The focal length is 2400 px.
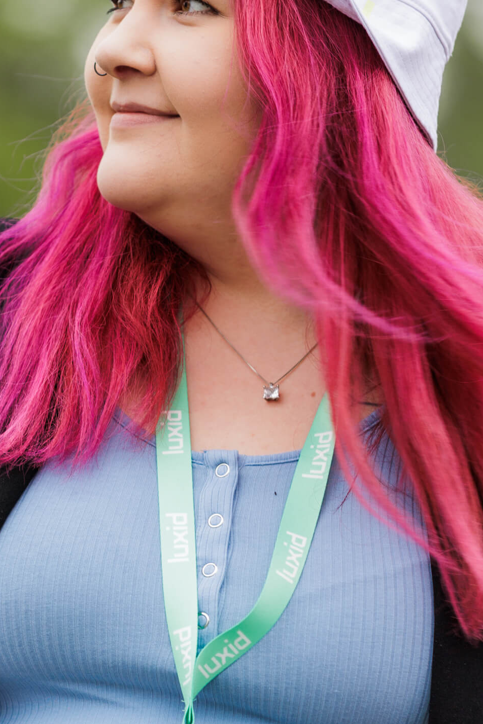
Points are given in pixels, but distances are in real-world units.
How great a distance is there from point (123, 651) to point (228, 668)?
15cm

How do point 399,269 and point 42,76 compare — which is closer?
point 399,269

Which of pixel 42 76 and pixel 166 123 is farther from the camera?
pixel 42 76

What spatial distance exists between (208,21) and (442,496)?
2.60ft

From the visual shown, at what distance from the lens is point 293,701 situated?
325 cm

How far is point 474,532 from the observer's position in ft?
11.4

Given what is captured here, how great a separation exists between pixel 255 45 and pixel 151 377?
58 cm

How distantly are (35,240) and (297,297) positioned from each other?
2.68 ft

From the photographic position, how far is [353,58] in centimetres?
375

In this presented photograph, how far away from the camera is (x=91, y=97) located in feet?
12.7

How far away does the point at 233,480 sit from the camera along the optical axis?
3.55 meters

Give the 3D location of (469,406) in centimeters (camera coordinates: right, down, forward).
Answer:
(35, 7, 366)

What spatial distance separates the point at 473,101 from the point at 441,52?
8.84 m

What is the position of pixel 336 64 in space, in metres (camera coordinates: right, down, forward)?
(0.15, -0.47, 3.76)

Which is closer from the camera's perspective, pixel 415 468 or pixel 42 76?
pixel 415 468

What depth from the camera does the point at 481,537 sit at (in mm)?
3498

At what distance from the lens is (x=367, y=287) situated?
3.80 m

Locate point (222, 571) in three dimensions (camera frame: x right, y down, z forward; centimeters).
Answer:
(-3, 29, 340)

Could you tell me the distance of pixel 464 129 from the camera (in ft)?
41.8

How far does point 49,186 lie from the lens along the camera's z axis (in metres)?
4.39

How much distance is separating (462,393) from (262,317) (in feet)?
1.51
